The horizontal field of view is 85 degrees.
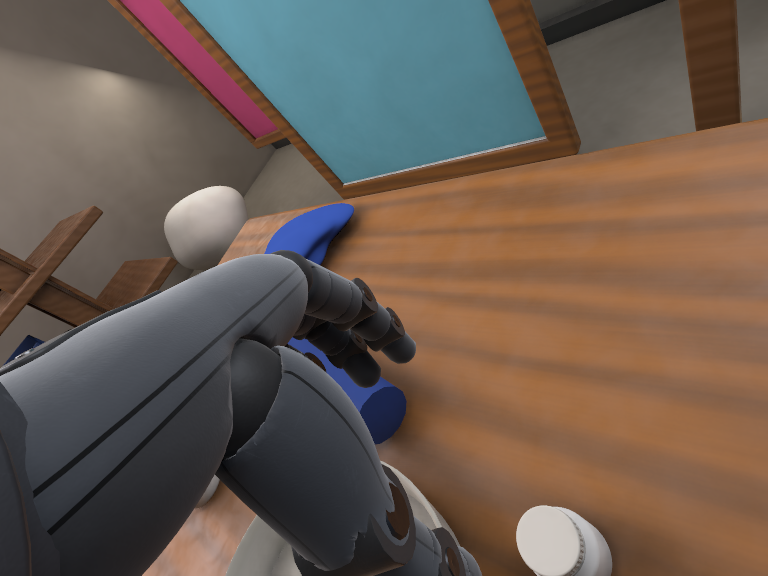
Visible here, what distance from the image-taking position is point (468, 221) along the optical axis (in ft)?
1.712

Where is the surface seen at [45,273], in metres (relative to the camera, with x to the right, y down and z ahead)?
(-1.384, -0.059, 1.705)

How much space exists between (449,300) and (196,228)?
258.1cm

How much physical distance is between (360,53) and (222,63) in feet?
2.208

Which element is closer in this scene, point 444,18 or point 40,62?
point 444,18

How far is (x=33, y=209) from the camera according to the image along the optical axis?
2598mm

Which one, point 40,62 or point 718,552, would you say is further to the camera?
point 40,62

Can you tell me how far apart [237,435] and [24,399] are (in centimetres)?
3.4

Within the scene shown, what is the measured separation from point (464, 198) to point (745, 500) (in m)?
0.407

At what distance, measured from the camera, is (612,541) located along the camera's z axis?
0.267 metres

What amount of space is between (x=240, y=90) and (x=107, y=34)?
1.403 meters

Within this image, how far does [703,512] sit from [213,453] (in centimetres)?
30.5

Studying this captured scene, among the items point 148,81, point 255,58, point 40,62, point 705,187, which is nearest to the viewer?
point 705,187

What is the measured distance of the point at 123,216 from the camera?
9.700 ft

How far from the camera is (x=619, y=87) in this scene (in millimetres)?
1654

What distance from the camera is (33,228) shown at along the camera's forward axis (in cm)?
259.9

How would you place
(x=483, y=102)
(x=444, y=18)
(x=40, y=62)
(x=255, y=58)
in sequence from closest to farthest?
(x=444, y=18) → (x=483, y=102) → (x=255, y=58) → (x=40, y=62)

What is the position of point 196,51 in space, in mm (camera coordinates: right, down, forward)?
(-981, -1237, 2181)

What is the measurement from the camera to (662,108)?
4.814 feet

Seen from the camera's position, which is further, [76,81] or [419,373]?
[76,81]

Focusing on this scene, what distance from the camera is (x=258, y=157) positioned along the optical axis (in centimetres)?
372.0

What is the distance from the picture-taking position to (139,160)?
9.926 feet

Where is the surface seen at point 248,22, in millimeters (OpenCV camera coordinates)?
(-502, -983, 1544)
